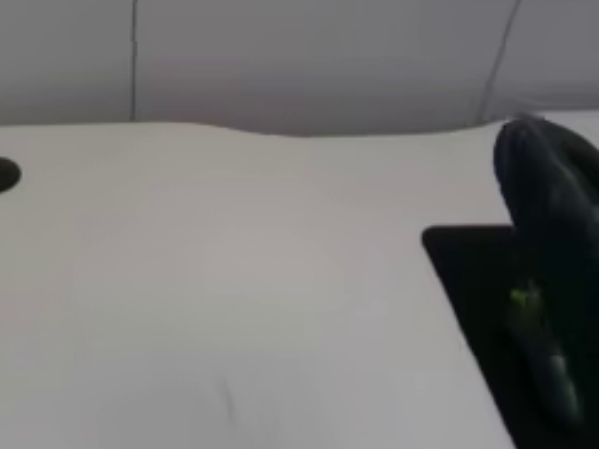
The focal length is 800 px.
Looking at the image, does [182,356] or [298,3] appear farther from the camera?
[298,3]

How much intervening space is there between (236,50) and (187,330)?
338 mm

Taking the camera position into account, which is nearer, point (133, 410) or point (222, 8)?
point (133, 410)

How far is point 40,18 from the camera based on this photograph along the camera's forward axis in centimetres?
75.4

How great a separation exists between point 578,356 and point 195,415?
19.30 inches

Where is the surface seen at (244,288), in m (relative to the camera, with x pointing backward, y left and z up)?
(-0.675, 0.049, -0.053)

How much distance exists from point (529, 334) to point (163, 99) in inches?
16.88

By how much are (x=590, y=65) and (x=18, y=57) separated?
0.636 metres

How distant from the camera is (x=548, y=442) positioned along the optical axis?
0.614 m

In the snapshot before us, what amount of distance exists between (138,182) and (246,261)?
0.142m

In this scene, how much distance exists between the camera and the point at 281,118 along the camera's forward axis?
905 mm

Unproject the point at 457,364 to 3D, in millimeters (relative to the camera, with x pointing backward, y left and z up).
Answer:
(-653, -116, -106)

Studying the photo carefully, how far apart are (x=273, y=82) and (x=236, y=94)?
1.66 inches

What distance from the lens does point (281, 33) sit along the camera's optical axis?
2.737 feet

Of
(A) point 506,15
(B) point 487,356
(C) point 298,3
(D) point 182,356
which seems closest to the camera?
(D) point 182,356

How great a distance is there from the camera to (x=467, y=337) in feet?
2.218

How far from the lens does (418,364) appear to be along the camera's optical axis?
648 millimetres

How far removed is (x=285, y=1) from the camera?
812 millimetres

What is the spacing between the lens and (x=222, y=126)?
0.887m

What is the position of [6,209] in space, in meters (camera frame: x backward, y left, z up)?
(-0.697, 0.269, 0.012)

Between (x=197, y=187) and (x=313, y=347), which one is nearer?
(x=313, y=347)

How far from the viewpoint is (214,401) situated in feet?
1.920

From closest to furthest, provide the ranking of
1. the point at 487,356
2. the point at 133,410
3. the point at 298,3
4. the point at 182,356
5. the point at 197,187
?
1. the point at 133,410
2. the point at 182,356
3. the point at 487,356
4. the point at 197,187
5. the point at 298,3
